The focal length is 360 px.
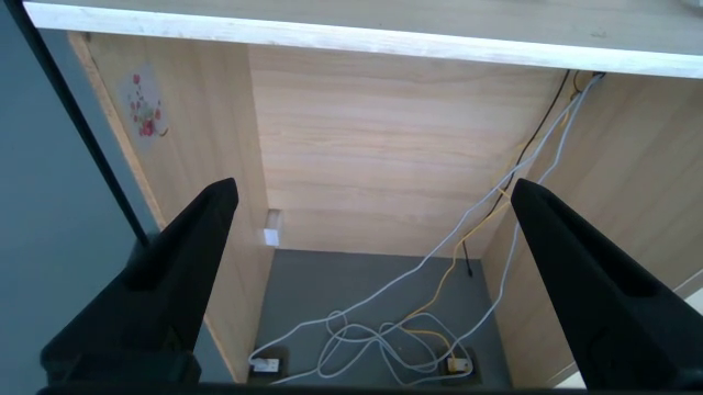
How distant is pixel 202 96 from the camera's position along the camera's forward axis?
1.799 ft

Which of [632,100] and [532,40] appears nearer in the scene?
[532,40]

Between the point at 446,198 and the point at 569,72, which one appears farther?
the point at 446,198

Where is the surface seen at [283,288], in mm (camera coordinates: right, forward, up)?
(-215, 1163, -250)

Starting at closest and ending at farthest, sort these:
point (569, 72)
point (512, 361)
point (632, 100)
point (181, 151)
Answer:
point (181, 151), point (632, 100), point (569, 72), point (512, 361)

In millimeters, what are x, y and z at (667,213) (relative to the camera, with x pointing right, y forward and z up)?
(511, 607, -7)

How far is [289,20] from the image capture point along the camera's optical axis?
0.26 metres

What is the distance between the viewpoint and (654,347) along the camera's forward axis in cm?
7.3

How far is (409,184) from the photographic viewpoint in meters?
1.04

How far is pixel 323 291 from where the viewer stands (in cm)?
116.5

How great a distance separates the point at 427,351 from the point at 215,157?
2.646 ft

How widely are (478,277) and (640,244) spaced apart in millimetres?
612

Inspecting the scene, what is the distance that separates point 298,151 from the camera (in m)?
0.96

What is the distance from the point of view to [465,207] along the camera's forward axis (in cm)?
110.5

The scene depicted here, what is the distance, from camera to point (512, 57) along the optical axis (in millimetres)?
274

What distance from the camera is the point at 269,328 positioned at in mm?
1080

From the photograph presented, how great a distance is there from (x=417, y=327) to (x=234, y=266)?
60.2 centimetres

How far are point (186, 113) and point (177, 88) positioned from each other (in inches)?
1.54

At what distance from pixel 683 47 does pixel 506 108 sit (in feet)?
2.00

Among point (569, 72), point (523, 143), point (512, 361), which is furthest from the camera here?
point (512, 361)

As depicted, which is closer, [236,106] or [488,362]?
[236,106]

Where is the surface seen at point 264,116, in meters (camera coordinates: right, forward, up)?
(-0.211, 0.883, 0.218)

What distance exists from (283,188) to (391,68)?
0.45 m
